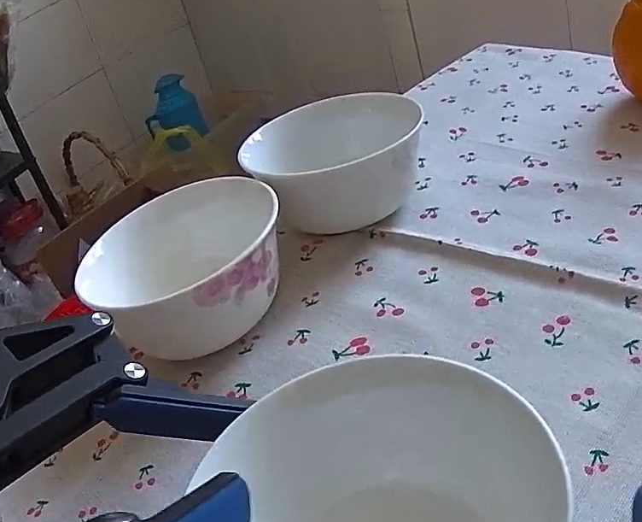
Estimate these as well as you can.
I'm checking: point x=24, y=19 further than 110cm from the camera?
Yes
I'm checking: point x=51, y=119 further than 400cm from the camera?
No
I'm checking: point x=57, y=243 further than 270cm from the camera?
No
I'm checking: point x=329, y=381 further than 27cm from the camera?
No
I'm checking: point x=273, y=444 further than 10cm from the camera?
Yes
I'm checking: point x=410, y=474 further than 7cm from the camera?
Yes
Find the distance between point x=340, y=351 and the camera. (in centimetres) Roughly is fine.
30cm
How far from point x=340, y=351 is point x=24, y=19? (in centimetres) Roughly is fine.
168cm
